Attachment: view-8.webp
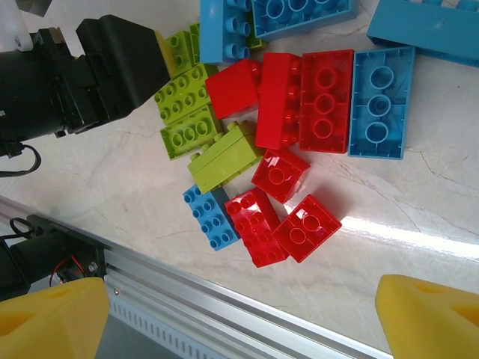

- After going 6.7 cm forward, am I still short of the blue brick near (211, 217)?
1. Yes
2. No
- 1
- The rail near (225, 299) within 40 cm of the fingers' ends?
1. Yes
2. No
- 1
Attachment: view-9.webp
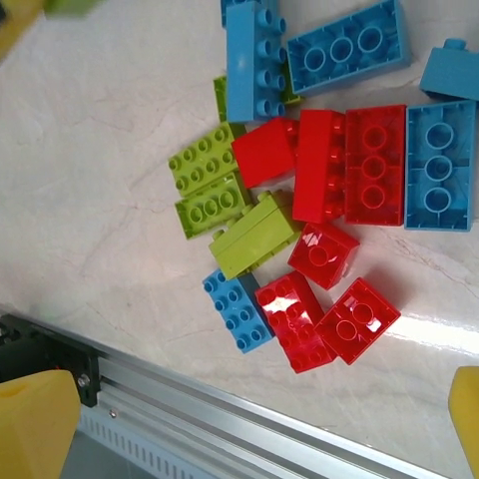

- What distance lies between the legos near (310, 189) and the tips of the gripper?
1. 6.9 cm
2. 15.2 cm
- 2
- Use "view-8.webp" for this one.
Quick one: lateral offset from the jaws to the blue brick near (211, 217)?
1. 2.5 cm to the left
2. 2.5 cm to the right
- 1
